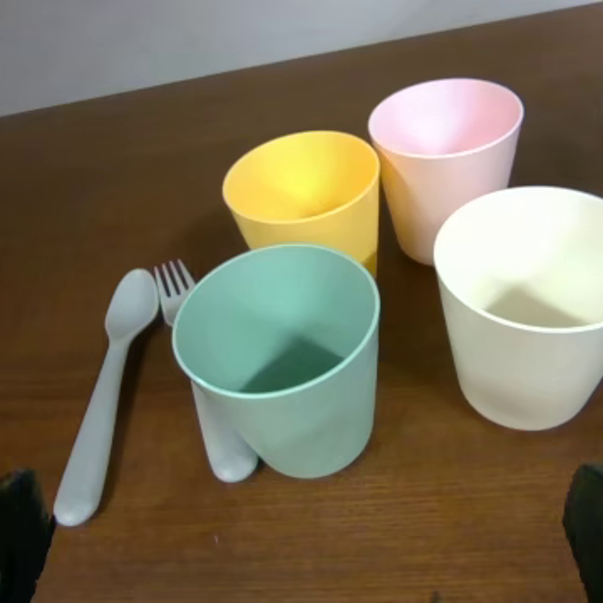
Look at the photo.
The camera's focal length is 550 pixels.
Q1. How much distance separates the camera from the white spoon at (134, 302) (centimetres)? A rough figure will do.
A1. In this image, the depth of the white spoon at (134, 302) is roughly 33 cm.

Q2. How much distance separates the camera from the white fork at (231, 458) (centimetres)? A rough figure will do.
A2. In this image, the depth of the white fork at (231, 458) is roughly 25 cm.

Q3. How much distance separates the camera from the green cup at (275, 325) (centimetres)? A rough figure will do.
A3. In this image, the depth of the green cup at (275, 325) is roughly 25 cm.

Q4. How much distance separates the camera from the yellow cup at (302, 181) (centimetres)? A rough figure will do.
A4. In this image, the depth of the yellow cup at (302, 181) is roughly 30 cm.

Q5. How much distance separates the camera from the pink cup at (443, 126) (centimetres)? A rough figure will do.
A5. In this image, the depth of the pink cup at (443, 126) is roughly 31 cm.

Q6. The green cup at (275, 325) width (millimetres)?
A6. The true width of the green cup at (275, 325) is 73 mm.

